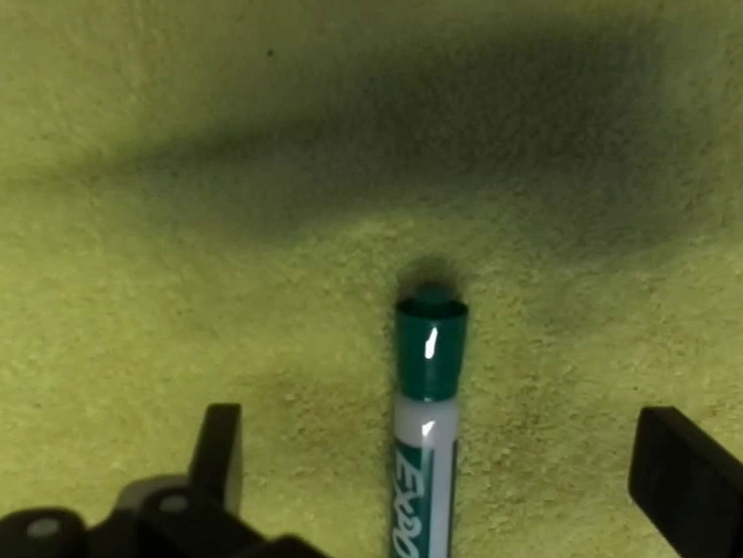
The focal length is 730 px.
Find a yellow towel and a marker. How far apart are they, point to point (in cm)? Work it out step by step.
Yellow towel: pixel (105, 175), depth ≈ 17.7 cm
Marker: pixel (429, 312), depth ≈ 18.4 cm
Gap in the image plane ≈ 8.6 cm
Depth gap = 18.4 − 17.7 = 0.7 cm
Straight-line distance = √(gap in the image plane² + depth gap²) = √(8.6² + 0.7²) = 8.6 cm
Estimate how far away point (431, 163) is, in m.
0.18
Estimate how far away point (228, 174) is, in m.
0.18
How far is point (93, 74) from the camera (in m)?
0.17
